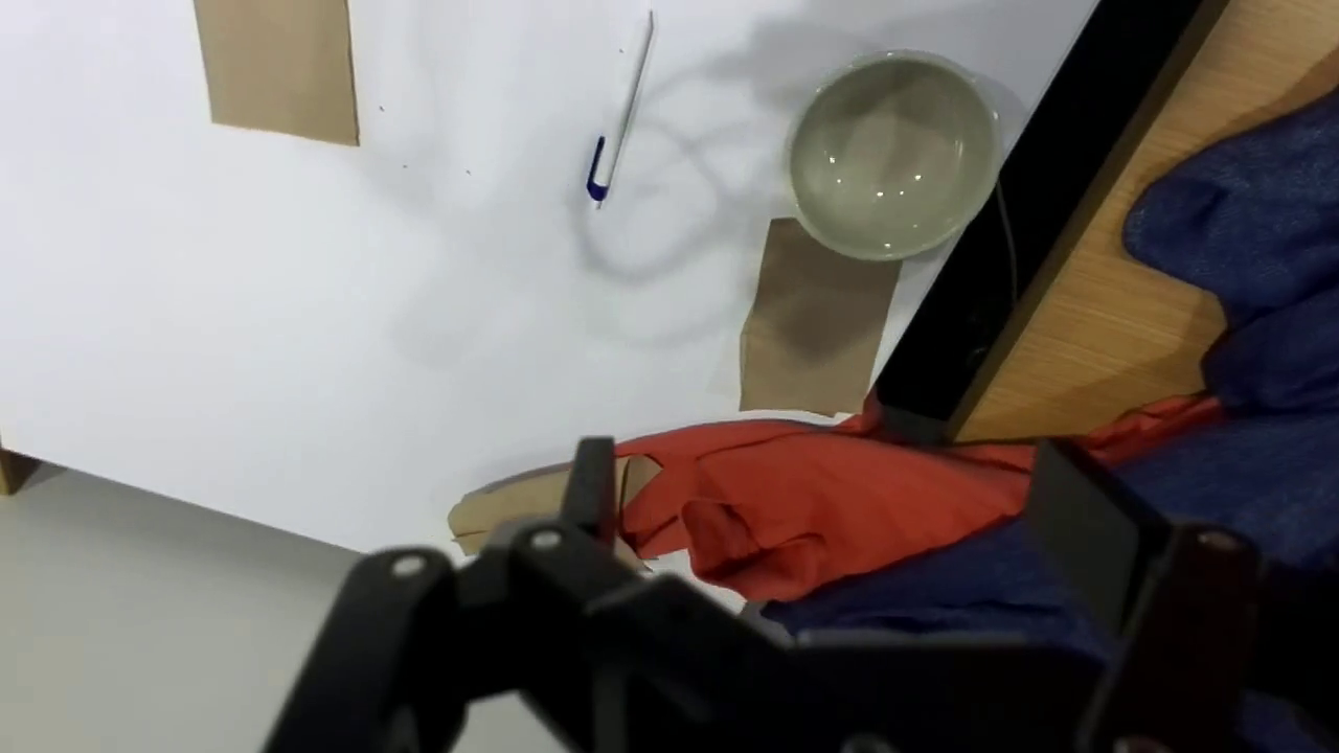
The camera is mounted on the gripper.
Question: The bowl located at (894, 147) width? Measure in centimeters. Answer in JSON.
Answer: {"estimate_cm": 12.9}

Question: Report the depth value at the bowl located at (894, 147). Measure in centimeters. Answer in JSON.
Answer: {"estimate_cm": 52.0}

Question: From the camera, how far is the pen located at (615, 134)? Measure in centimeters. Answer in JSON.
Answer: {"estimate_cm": 53.5}

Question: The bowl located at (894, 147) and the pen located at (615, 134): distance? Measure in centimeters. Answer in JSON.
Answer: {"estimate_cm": 19.1}

